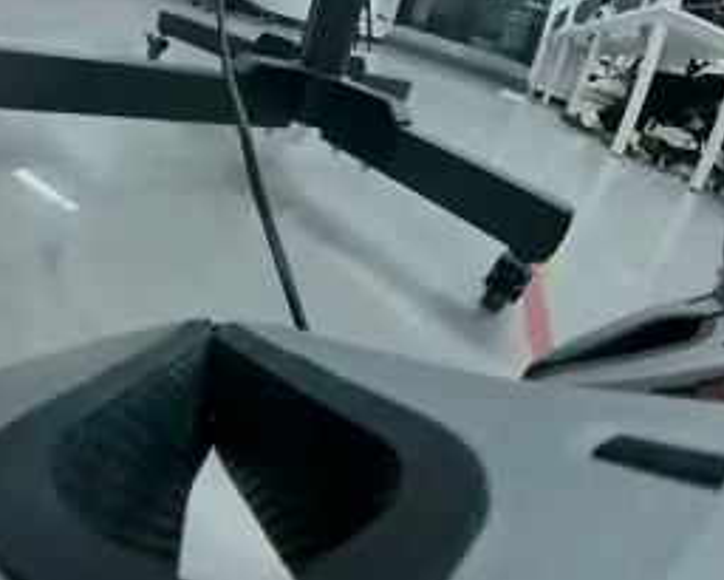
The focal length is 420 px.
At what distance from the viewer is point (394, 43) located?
491.1cm

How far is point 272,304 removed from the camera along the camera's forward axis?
32.1 cm

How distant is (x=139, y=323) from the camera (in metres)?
0.249

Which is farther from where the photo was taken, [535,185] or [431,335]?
[535,185]

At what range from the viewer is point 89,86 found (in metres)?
0.259

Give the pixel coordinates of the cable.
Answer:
(247, 137)

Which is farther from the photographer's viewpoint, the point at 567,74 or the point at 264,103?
the point at 567,74

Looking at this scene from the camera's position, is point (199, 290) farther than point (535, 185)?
No

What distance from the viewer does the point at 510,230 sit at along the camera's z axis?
38.0cm

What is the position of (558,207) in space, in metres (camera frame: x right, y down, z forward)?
(0.161, -0.057, 0.357)

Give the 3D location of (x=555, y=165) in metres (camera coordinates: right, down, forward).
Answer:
(0.589, -0.329, 1.281)

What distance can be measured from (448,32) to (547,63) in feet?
4.261

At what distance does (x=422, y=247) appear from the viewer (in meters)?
0.491

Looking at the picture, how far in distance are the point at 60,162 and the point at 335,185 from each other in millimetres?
330

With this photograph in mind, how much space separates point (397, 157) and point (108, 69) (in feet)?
0.904

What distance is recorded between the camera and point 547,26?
470.2 centimetres

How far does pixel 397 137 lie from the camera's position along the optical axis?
40.1 centimetres

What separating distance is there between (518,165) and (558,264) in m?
0.558
